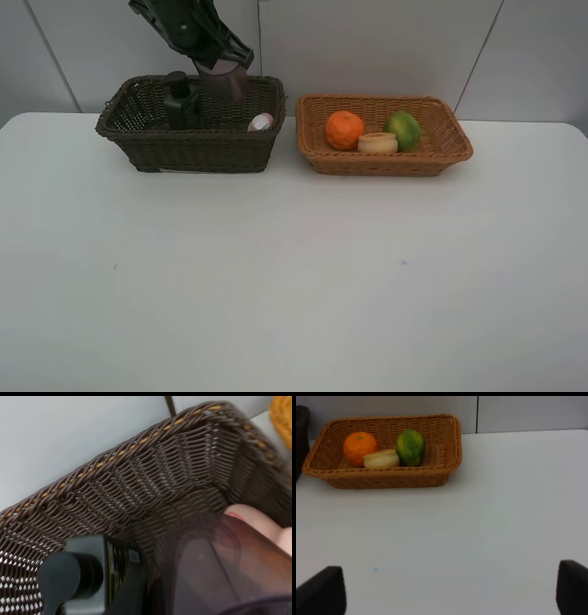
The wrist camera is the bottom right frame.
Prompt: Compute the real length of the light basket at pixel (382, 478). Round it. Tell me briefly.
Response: close to 12 inches

